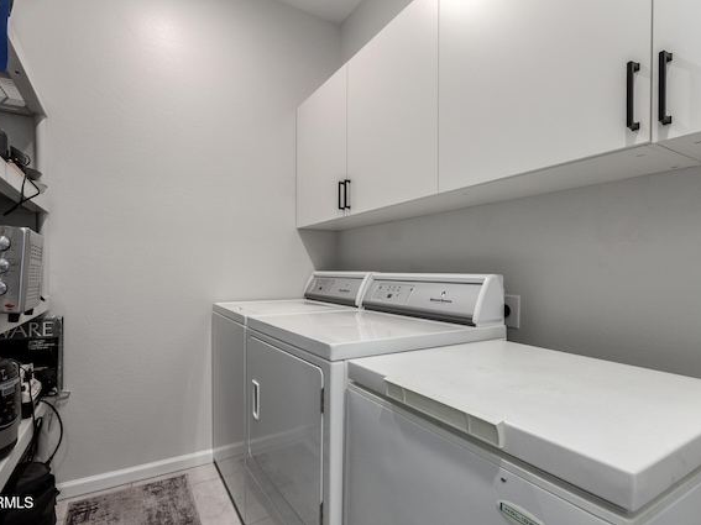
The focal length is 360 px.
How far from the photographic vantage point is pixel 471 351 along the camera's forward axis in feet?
3.53

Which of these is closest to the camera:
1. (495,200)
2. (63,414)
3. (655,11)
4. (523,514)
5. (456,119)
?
(523,514)

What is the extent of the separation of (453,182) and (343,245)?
1.36 m

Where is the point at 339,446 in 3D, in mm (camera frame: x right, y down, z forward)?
(-29, 469, 922)

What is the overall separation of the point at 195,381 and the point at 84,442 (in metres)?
0.57

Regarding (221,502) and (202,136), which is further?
(202,136)

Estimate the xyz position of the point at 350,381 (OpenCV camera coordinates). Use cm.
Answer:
(0, 30, 93)

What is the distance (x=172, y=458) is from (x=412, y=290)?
64.0 inches

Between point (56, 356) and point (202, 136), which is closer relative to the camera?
point (56, 356)

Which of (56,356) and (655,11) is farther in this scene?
(56,356)

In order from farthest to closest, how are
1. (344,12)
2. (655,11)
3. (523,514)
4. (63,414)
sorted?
(344,12) → (63,414) → (655,11) → (523,514)

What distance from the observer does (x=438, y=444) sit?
671mm

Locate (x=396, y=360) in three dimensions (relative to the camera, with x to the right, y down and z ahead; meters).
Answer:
(0.12, 0.25, 0.95)

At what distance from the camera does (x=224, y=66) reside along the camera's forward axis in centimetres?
213

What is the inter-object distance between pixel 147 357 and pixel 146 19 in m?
1.81

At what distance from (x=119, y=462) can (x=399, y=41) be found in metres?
2.42

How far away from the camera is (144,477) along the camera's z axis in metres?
1.89

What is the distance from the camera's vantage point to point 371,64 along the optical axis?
1648 millimetres

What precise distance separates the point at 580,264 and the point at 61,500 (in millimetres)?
2490

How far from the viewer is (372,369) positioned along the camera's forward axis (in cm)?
85

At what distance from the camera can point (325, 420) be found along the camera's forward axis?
3.06 feet

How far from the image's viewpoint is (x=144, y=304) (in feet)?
6.28

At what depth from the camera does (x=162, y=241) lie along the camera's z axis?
1.97 meters
